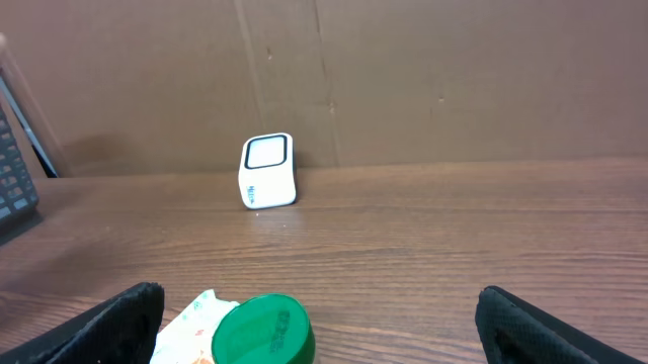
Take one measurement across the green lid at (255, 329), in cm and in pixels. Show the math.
Actual span ≈ 6.5 cm
Endpoints: (217, 329), (311, 329)
Span in pixels = 311 - 217 = 94 px
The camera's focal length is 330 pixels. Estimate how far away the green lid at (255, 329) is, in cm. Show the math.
Distance from the camera = focal length · actual span / span in pixels = 330 · 6.5 / 94 = 22.8 cm
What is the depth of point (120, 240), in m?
0.52
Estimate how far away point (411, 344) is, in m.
0.28
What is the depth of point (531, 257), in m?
0.35
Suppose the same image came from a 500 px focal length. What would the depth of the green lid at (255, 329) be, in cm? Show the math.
Distance from the camera = focal length · actual span / span in pixels = 500 · 6.5 / 94 = 34.6 cm
